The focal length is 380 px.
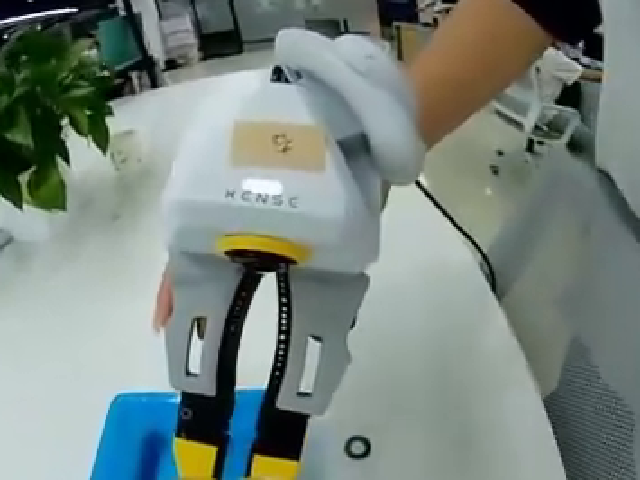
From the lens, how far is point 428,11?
4.748 metres

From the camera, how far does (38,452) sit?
0.722ft

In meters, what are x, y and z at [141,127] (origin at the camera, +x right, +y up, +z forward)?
(-0.483, 0.340, 0.972)

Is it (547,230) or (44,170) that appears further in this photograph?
(44,170)

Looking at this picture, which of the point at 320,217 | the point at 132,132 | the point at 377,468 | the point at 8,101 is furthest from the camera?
the point at 132,132

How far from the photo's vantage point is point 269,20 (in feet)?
18.054

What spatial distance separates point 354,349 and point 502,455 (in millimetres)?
159

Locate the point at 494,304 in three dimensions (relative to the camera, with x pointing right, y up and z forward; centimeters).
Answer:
(18.5, -5.7, 36.6)

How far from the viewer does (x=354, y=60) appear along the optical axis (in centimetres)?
10.4

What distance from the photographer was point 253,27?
557.2cm

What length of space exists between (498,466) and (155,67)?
1.931 m

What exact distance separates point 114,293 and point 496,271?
0.442 metres

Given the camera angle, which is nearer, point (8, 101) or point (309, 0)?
point (8, 101)

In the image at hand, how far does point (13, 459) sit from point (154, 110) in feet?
3.700

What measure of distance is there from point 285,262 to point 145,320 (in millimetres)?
308

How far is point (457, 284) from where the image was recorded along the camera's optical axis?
39.1cm

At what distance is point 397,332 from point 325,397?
19.9cm

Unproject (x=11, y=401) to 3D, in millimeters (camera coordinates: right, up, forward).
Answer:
(-299, -152, 259)

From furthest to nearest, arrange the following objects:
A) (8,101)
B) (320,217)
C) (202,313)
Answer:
1. (8,101)
2. (202,313)
3. (320,217)

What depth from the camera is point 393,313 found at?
0.359 metres

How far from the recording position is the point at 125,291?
39.5 centimetres

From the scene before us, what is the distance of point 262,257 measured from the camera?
0.350 feet

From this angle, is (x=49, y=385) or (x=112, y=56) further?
(x=112, y=56)
